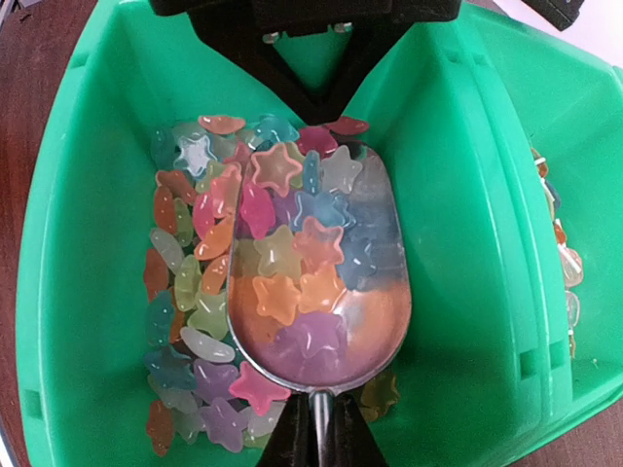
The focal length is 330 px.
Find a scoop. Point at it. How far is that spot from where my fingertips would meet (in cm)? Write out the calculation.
Where the fingertips would meet: pixel (322, 408), depth ~ 9.2 cm
Scoop: pixel (318, 291), depth ~ 10.3 cm
Ahead = object depth - fingertip depth = 10.3 - 9.2 = 1.1 cm
Right of the fingertips ~ -0.1 cm
Down from the fingertips ~ -3.6 cm
Straight-line distance = sqrt(ahead**2 + right**2 + down**2) = sqrt(1.1**2 + (-0.1)**2 + (-3.6)**2) = 3.8 cm
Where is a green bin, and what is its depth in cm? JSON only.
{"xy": [474, 89], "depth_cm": 8.3}
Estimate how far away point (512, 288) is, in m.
0.071
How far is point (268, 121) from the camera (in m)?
0.149
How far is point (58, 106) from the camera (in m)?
0.076
